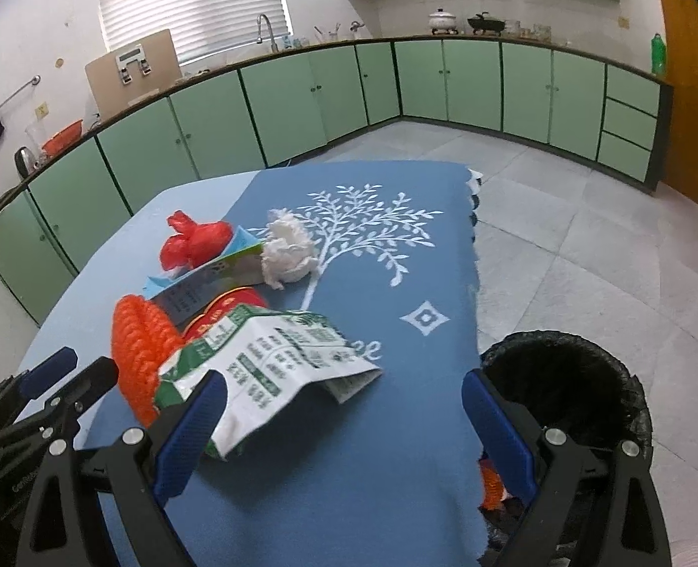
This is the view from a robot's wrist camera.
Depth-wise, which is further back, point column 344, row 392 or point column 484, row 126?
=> point column 484, row 126
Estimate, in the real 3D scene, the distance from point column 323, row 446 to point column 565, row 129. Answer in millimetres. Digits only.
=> 2175
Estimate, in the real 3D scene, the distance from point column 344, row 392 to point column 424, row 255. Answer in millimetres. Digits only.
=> 141
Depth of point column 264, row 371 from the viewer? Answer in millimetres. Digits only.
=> 133
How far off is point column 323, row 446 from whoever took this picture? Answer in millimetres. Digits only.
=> 158
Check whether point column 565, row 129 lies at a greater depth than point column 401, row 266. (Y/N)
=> Y
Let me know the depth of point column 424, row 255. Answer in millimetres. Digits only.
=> 260
